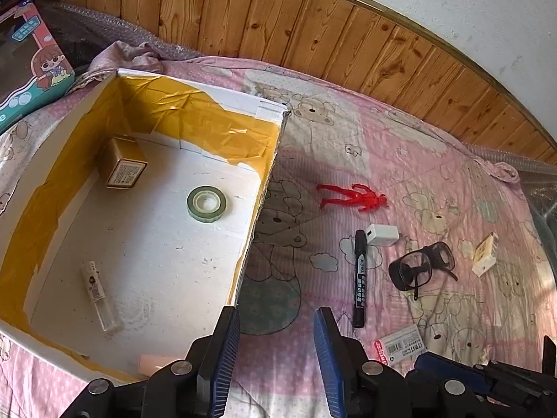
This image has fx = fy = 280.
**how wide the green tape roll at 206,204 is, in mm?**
The green tape roll at 206,204: about 49 millimeters.

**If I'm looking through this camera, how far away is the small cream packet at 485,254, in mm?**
Around 408 millimeters.

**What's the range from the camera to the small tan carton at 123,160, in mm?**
The depth is 279 millimeters.

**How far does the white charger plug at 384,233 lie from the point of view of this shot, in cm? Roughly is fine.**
37 centimeters or so.

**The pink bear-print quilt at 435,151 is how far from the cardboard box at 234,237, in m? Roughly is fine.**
They're about 0.54 meters apart.

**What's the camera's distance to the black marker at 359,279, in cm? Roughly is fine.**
It's 35 centimeters away.

